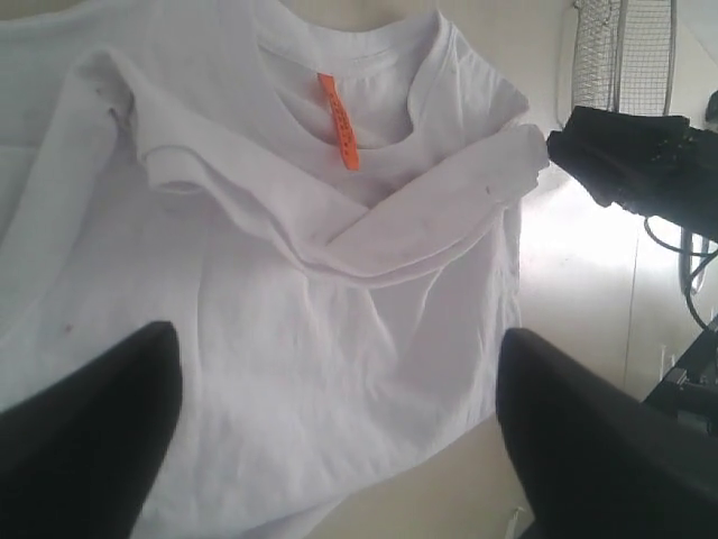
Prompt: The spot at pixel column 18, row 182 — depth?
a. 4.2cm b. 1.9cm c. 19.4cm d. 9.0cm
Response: c.

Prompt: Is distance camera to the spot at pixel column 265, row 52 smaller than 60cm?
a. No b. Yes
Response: b.

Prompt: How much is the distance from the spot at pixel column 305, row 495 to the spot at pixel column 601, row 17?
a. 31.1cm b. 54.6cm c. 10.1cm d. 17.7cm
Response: b.

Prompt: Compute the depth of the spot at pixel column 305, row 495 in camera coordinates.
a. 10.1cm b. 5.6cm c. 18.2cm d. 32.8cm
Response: d.

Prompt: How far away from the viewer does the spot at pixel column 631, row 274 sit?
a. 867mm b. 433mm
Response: a.

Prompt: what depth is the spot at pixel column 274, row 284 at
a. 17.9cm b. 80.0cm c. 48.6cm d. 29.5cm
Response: d.

